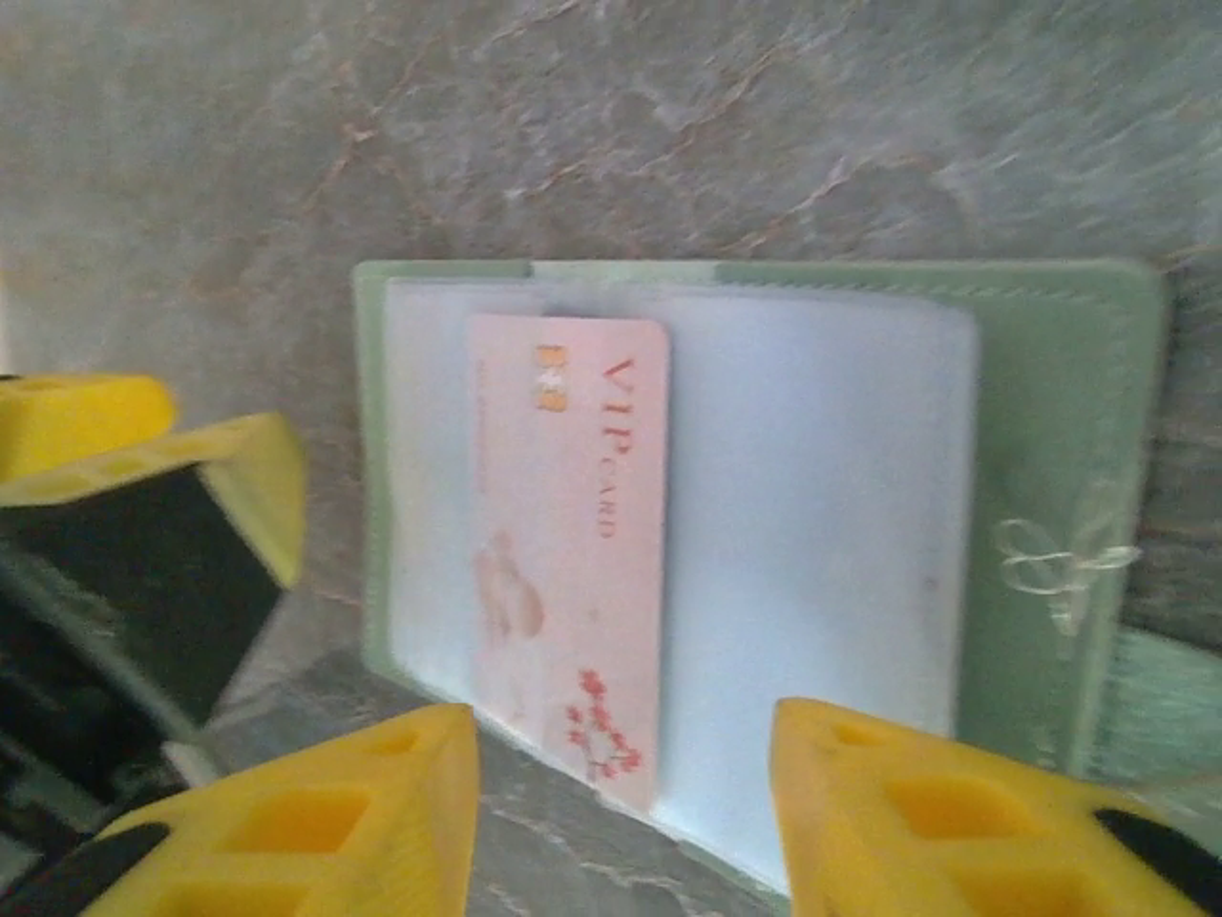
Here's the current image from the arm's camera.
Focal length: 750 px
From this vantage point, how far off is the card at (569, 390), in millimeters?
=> 139 mm
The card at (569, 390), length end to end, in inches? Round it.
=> 4 in
